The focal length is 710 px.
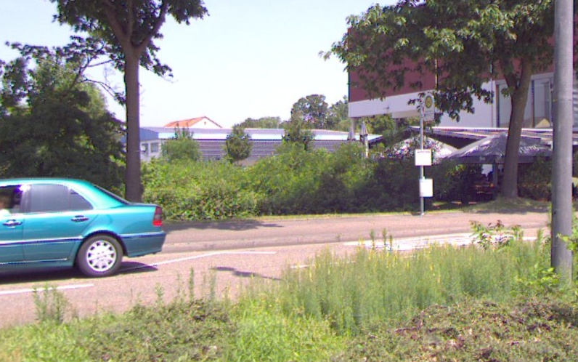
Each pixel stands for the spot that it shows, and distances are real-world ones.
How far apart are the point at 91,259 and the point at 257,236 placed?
3923 mm

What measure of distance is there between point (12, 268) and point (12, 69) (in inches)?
418

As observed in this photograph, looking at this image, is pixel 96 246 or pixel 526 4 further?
pixel 526 4

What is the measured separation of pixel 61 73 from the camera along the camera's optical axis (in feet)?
73.0

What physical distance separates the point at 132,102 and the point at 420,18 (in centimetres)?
885

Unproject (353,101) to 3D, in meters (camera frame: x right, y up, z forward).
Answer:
(6.28, 7.30, 67.89)

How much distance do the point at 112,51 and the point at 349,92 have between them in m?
49.4

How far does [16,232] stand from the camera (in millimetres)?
10087

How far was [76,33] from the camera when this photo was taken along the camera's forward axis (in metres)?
20.2

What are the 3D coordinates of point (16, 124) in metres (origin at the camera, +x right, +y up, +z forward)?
(-7.06, 1.43, 19.16)

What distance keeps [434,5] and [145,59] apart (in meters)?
8.90

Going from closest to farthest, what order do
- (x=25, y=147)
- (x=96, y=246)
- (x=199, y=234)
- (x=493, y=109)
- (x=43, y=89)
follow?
(x=96, y=246) → (x=199, y=234) → (x=25, y=147) → (x=43, y=89) → (x=493, y=109)

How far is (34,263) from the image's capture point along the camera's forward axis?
37.0ft

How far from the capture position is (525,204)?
21.0 metres

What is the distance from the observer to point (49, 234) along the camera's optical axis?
1028 cm

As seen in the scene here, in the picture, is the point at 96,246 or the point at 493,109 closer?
the point at 96,246

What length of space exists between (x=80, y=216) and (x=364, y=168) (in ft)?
81.3

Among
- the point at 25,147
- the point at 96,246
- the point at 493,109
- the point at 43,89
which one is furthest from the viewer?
the point at 493,109

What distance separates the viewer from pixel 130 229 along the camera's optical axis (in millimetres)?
10770

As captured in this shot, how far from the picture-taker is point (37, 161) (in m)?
21.3

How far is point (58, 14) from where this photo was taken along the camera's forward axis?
15.5 metres

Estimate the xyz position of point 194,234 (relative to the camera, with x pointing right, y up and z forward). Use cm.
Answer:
(-145, -79, 1128)

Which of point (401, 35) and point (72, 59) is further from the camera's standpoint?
point (72, 59)
